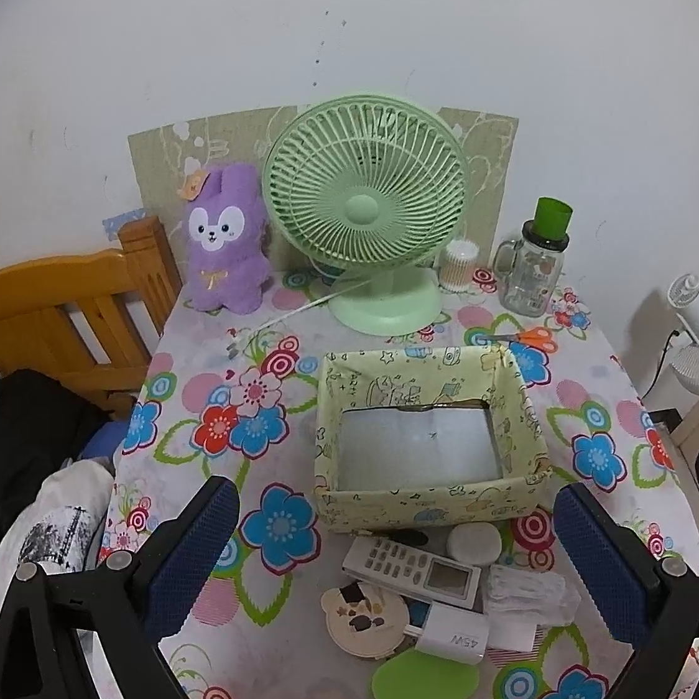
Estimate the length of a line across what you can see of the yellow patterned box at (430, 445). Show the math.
Physical size ≈ 17.1 cm
Opposite edges: (424, 348), (435, 525)
Apparent size = √((435 - 424)² + (525 - 348)²) = 177 px
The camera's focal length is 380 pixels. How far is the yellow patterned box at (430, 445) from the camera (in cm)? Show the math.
Distance = focal length × physical size / apparent size = 380 × 17.1 / 177 = 36.7 cm
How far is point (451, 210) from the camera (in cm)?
36.7
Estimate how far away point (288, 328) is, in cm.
53.4
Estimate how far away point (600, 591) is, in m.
0.074
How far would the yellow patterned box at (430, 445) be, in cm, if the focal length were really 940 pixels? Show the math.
Distance = focal length × physical size / apparent size = 940 × 17.1 / 177 = 90.8 cm
